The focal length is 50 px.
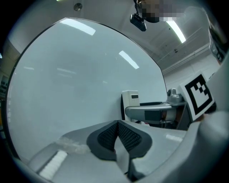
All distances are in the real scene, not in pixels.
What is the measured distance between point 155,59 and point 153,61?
10.937 feet

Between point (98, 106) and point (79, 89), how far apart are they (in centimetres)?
7.6

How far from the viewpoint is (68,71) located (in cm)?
12.8

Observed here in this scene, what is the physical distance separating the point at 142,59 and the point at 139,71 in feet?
0.579

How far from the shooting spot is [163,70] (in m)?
2.229

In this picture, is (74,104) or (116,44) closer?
(74,104)

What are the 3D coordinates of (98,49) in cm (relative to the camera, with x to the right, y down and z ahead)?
(-7.4, -18.9, 19.6)

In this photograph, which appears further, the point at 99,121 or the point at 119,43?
the point at 119,43

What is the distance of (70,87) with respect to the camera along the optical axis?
0.412 feet

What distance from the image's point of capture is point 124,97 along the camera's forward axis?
0.520 feet

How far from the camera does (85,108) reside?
0.139m

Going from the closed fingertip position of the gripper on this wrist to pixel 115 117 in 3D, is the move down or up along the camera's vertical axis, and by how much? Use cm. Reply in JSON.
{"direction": "down", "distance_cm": 3.6}

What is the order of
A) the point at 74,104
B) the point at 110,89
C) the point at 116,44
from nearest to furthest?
the point at 74,104 < the point at 110,89 < the point at 116,44

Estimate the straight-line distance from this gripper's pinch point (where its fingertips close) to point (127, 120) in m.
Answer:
0.047

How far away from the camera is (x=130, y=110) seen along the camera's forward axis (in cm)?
12.9

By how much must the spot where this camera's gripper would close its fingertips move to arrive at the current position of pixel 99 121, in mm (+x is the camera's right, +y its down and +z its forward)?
(-55, 37, 41)

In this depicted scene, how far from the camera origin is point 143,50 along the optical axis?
1.478 ft

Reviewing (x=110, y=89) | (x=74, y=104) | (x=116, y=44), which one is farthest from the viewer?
(x=116, y=44)

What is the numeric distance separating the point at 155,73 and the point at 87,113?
637 millimetres

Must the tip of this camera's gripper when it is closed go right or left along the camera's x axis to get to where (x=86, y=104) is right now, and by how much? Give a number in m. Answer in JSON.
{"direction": "left", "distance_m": 0.090}

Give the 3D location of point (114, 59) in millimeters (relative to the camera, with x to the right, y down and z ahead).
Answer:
(-4, -149, 227)

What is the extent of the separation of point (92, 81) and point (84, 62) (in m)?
0.081

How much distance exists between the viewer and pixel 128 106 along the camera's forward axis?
5.86 inches

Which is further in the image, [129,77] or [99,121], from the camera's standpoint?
[129,77]

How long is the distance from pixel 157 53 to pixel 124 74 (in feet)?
12.154

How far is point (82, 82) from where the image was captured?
0.481 ft

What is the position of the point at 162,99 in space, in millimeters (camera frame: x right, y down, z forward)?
(485, 81, 451)
